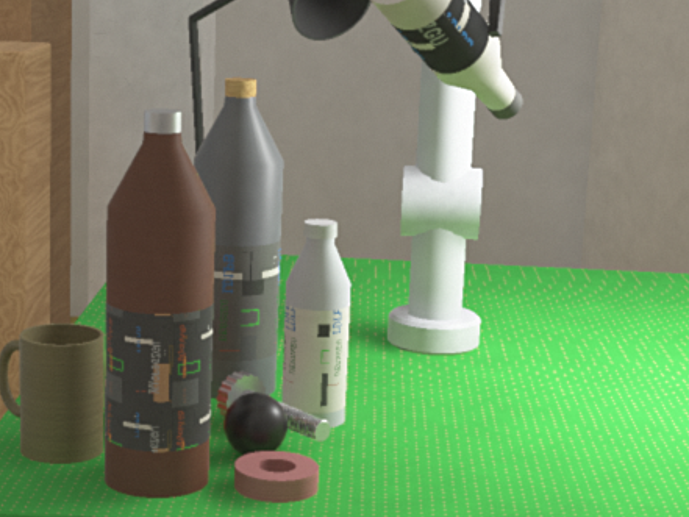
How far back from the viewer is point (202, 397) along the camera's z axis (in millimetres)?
1226

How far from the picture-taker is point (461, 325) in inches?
65.86

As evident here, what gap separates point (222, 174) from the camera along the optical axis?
4.708ft

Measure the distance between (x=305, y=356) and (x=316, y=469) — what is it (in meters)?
0.17

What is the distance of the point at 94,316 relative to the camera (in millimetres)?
1767

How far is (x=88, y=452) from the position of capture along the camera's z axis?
4.251 ft

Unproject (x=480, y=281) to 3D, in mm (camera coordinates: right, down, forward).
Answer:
(180, 31, 2030)

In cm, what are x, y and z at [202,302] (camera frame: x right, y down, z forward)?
(-11.4, 3.5, 120.6)

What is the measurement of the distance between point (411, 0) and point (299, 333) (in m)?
0.37

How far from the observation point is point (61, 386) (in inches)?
50.01

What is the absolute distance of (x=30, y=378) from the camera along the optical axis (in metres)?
1.28

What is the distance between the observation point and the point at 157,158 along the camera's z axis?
46.59 inches

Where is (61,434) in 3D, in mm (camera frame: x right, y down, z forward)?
(-242, 151, 1280)

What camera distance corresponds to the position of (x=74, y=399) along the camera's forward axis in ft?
4.19
